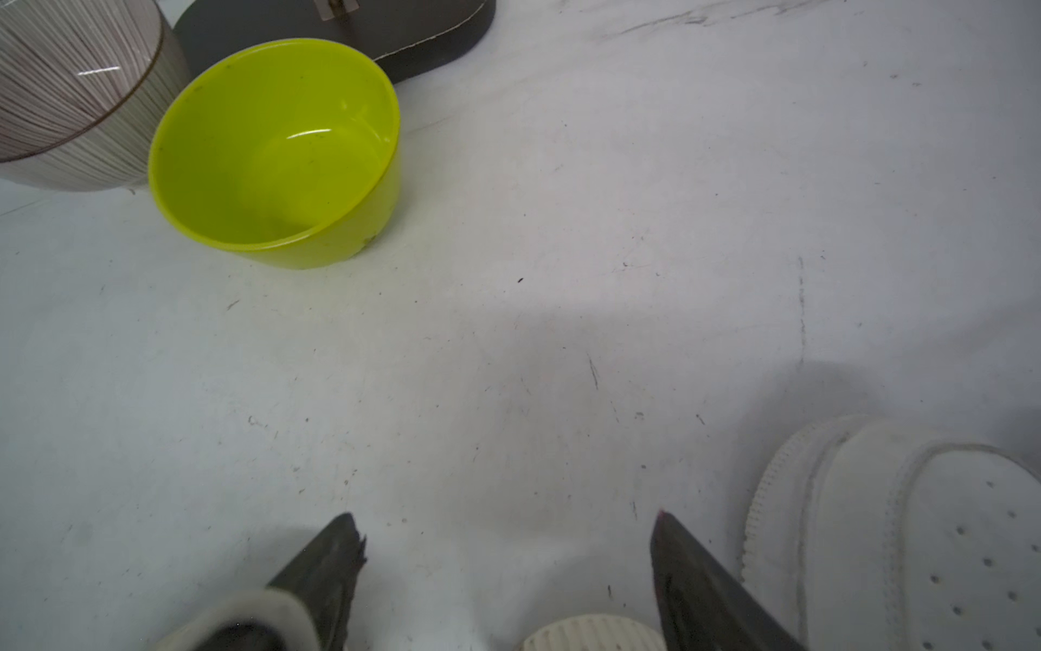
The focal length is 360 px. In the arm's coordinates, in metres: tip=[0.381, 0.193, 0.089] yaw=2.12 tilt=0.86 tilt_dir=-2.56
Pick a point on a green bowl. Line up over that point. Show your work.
Green bowl: pixel (315, 254)
Going straight down, the gripper lands at: (514, 515)
Offset right in the picture: about -0.091 m
Offset up in the picture: about 0.103 m
Picture right, in the arm's axes = (cos(yaw), sin(yaw)) = (cos(2.12), sin(2.12)) = (-0.522, 0.853)
Picture up, in the arm's axes = (-sin(yaw), cos(yaw)) = (-0.853, -0.522)
Move = offset right * picture right + offset up * picture up = -0.091 * (-0.522, 0.853) + 0.103 * (-0.853, -0.522) = (-0.040, -0.131) m
New position = tip + move = (0.381, 0.193) + (-0.040, -0.131) = (0.341, 0.062) m
Length of the move = sqrt((-0.040)^2 + (-0.131)^2) = 0.137 m
Already lined up (within 0.02 m)? 0.137 >= 0.02, so no
